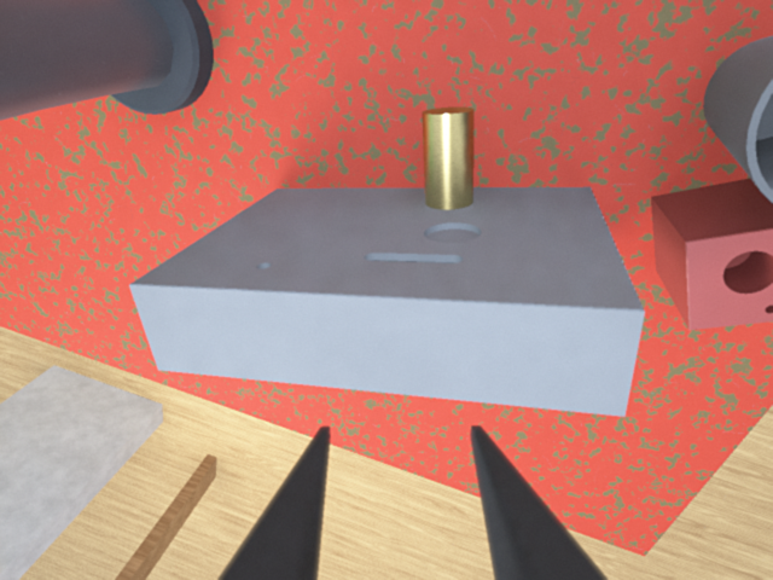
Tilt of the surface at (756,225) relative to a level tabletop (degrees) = 88
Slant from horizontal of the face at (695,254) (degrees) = 0
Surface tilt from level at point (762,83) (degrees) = 84
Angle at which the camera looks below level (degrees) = 59
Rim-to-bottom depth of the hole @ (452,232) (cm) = 0.4
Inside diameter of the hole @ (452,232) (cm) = 3.0
